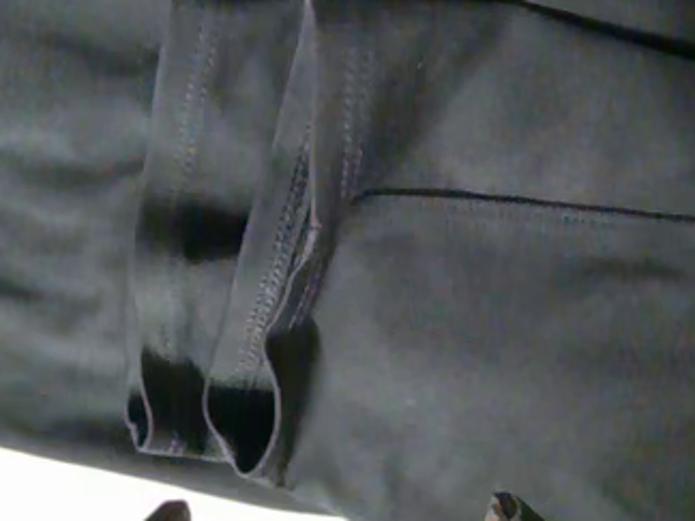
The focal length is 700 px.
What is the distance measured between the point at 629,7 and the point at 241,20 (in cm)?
8.8

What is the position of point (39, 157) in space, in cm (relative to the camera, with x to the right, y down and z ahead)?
(-8.5, -2.8, 19.2)

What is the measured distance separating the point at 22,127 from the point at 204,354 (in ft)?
0.269

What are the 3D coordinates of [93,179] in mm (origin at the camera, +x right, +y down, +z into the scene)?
(-71, -22, 193)

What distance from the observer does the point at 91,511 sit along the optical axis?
0.839 feet

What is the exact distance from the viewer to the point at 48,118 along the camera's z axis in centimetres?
18.7

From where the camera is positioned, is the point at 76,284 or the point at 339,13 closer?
the point at 339,13

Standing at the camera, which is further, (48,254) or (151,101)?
(48,254)

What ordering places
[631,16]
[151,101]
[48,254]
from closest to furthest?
[631,16]
[151,101]
[48,254]

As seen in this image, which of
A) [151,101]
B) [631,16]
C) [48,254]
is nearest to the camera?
[631,16]

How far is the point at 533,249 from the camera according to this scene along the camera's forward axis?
7.23 inches

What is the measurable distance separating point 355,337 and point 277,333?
0.023 m

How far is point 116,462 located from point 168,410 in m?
0.046

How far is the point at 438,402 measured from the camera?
8.27 inches

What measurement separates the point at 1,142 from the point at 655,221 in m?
0.175

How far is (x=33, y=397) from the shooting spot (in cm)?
23.3

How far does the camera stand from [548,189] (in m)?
0.178

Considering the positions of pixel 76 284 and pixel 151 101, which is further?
pixel 76 284

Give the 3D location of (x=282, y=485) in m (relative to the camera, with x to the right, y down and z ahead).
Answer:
(-0.022, 0.075, 0.229)

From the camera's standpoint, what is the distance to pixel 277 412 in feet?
0.642

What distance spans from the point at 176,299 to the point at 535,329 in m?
0.103

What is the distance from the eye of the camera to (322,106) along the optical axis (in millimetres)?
167

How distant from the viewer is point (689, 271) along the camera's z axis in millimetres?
180
